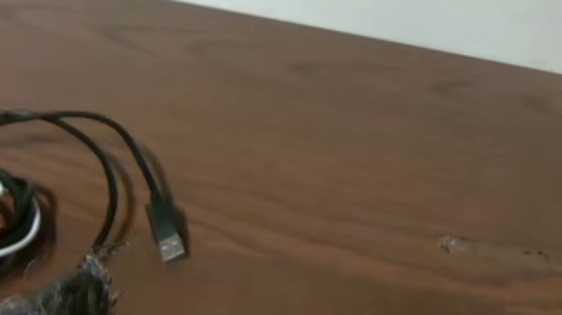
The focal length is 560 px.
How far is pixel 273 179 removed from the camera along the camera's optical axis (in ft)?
1.310

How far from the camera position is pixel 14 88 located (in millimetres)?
482

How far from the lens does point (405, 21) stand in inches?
23.23

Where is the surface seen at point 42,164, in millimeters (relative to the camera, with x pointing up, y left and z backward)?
(-4, 156, -405)

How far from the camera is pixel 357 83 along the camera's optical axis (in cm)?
52.2

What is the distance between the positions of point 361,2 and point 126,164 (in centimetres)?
31.7

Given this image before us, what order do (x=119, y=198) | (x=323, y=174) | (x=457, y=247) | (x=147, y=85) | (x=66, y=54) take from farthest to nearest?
1. (x=66, y=54)
2. (x=147, y=85)
3. (x=323, y=174)
4. (x=119, y=198)
5. (x=457, y=247)

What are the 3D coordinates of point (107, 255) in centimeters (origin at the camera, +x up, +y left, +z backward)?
(-5.5, 9.5, -33.9)

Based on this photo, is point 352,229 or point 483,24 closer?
point 352,229

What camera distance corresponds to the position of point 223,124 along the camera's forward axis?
0.455m

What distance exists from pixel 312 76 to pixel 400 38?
0.136 metres

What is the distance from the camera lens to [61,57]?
528 millimetres

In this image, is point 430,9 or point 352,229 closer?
point 352,229

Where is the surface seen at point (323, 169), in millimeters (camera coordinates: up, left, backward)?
(-9, -32, -411)

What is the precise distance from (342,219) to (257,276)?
7.1 cm

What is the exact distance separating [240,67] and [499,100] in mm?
249

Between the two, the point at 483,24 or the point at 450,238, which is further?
the point at 483,24

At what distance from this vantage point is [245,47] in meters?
0.570

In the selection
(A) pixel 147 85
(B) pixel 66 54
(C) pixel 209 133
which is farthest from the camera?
(B) pixel 66 54

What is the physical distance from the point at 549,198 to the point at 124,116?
33.0cm

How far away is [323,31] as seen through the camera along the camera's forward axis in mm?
616

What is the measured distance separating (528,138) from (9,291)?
1.274 feet

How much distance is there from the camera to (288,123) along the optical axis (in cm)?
46.2
